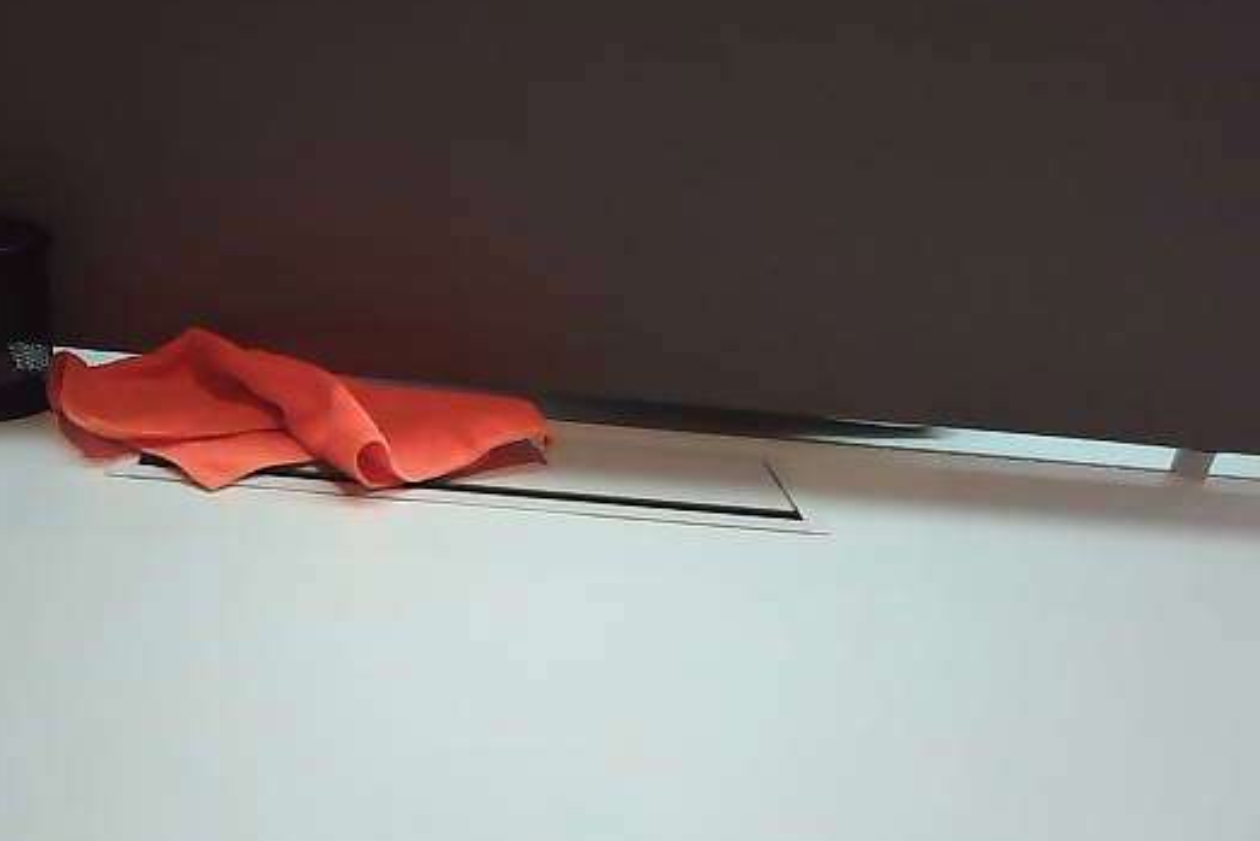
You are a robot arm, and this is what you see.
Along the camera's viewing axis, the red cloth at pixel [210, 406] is 66.0 centimetres out.
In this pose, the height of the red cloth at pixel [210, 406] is 3.9 centimetres.
